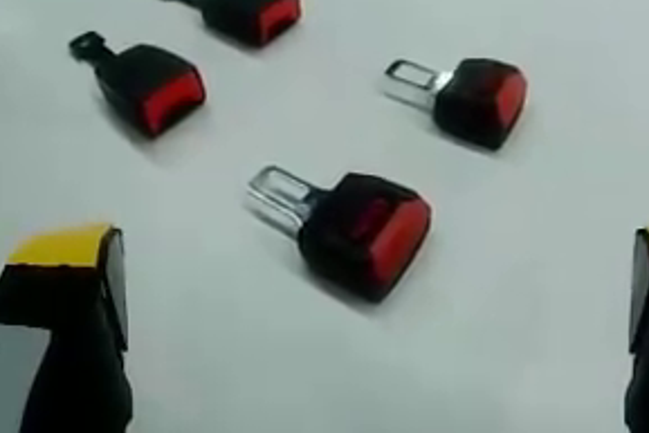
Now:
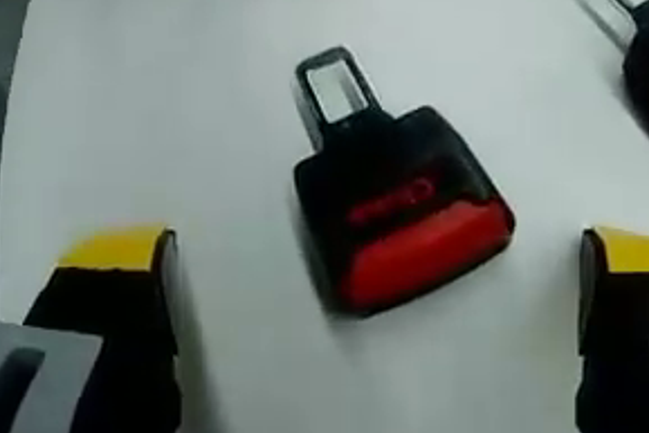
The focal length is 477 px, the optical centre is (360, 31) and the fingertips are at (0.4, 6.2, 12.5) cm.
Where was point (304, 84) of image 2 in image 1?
[261, 191]
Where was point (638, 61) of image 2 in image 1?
[441, 110]
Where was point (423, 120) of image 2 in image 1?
[352, 180]
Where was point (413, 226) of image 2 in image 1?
[383, 224]
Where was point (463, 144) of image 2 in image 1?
[381, 180]
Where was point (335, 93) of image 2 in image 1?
[288, 186]
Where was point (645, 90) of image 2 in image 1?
[453, 121]
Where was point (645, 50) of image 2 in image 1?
[443, 102]
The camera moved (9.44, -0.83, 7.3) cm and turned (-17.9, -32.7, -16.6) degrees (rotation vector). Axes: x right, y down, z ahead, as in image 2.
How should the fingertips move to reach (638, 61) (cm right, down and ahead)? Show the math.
Match in image 1: (441, 110)
Lens distortion: too large to triangulate
Estimated depth ≈ 14.8 cm
Right of the camera ≈ 9.9 cm
Down from the camera ≈ 1.1 cm
From the fingertips = (right, down, depth) - fingertips = (9.9, 1.1, 14.8) - (0.4, 6.2, 12.5) = (9.5, -5.1, 2.3) cm
Is that point where the fingertips would close? no
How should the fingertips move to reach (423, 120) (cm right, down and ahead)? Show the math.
Match in image 1: (352, 180)
Lens distortion: small
Without the rotation = (352, 180) rotated by (17.9, 32.7, 16.6) degrees = (618, 68)
Disparity in x = 618 - 423 = 195 px
Pixels from centre = 618 - 360 = 258 px
Depth = (focal length × move right - pixels from centre × move ahead) / disparity = (477 × 9.44 - 258 × 7.3) / 195 = (4502.88 - 1883.4) / 195 = 2619.48 / 195 = 13.4 cm
Right of the camera = (x - centre x) × depth / focal length = (423 - 360) × 13.4 / 477 = 1.8 cm
Down from the camera = (y - centre y) × depth / focal length = (120 - 31) × 13.4 / 477 = 2.5 cm
From the fingertips = (right, down, depth) - fingertips = (1.8, 2.5, 13.4) - (0.4, 6.2, 12.5) = (1.4, -3.7, 0.9) cm
Is that point where the fingertips would close? no
